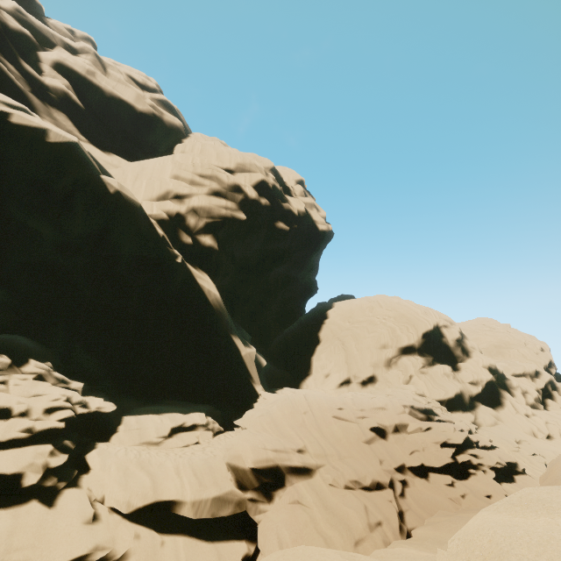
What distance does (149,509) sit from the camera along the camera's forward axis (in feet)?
28.4

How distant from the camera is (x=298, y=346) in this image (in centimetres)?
2833

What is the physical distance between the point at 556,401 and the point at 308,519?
40.4m

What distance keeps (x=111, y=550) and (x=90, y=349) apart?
10657 millimetres

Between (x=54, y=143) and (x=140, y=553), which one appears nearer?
(x=140, y=553)

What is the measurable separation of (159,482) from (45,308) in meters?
11.3

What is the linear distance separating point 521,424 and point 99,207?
3769 centimetres

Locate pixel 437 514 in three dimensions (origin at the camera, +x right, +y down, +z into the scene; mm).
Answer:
(4799, 7151, 8555)

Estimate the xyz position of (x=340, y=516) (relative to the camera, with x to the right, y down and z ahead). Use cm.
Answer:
(206, 810, 962)

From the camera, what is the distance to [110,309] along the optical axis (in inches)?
671

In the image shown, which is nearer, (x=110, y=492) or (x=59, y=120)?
(x=110, y=492)

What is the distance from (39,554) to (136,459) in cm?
346

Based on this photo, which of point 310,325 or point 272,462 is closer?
point 272,462

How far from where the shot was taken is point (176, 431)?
42.7ft

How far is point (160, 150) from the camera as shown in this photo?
127 feet

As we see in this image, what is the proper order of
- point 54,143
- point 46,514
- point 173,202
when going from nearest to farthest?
1. point 46,514
2. point 54,143
3. point 173,202

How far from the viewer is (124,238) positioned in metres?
17.8

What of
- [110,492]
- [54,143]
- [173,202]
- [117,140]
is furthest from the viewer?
[117,140]

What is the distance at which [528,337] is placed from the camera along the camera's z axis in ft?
158

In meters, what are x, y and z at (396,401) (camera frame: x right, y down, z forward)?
(7.05, 7.31, 17.02)

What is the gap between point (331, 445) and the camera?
42.4 ft

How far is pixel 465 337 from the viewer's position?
3097 cm

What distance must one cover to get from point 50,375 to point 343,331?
2181 centimetres
